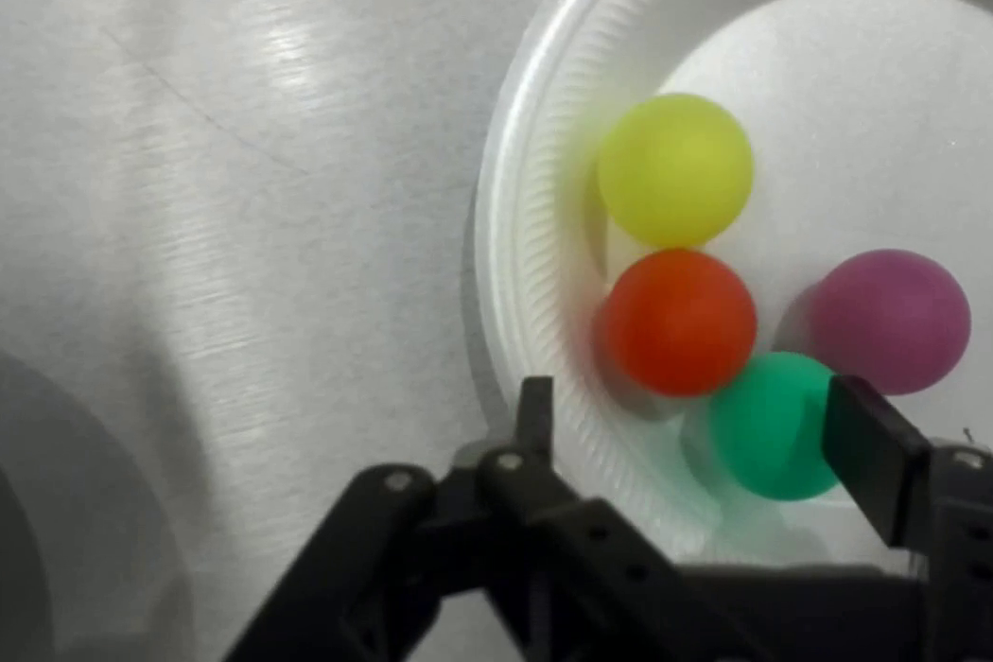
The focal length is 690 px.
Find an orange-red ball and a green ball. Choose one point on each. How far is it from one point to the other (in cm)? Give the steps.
Orange-red ball: at (682, 324), depth ~ 16.5 cm
Green ball: at (770, 426), depth ~ 16.7 cm
Offset across the image ~ 3.3 cm
Depth offset = 16.7 - 16.5 = 0.2 cm
Straight-line distance = sqrt(offset across the image**2 + depth offset**2) = sqrt(3.3**2 + 0.2**2) = 3.3 cm
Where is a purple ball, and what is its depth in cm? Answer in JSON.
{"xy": [892, 322], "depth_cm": 16.6}
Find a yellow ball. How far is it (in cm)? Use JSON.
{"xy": [676, 170], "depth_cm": 16.5}
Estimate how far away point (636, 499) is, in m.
0.18
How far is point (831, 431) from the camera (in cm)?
16.1
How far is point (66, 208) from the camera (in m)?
0.19
